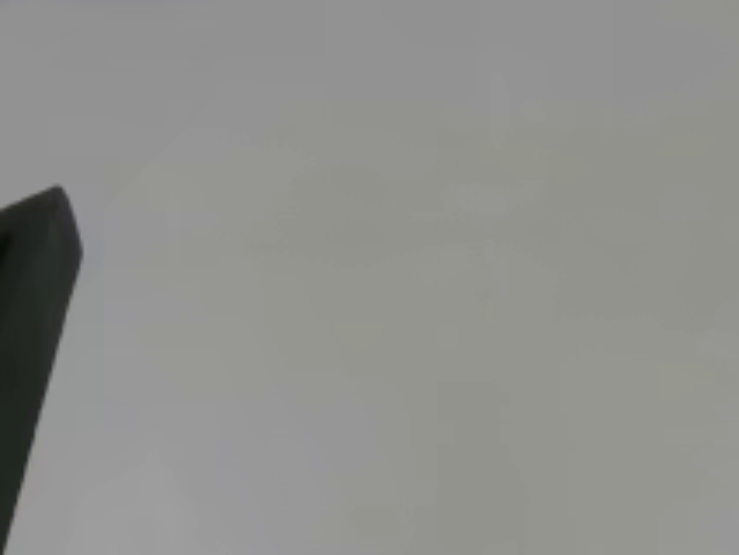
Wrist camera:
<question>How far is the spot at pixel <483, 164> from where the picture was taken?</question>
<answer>Approximately 14.4 inches.</answer>
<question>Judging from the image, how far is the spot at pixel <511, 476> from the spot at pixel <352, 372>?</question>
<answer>Approximately 2.1 inches.</answer>
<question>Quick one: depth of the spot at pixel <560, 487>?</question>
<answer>Approximately 10.6 inches.</answer>
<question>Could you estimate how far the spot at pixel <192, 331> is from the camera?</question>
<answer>Approximately 12.5 inches.</answer>
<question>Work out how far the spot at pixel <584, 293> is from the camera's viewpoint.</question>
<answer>Approximately 12.6 inches.</answer>
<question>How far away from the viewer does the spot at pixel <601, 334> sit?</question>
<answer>Approximately 12.1 inches.</answer>
